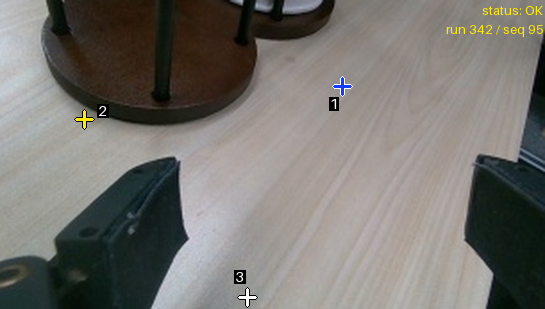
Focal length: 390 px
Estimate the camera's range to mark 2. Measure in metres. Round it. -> It's 0.18 metres away.
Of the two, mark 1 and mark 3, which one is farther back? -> Mark 1 sits farther back.
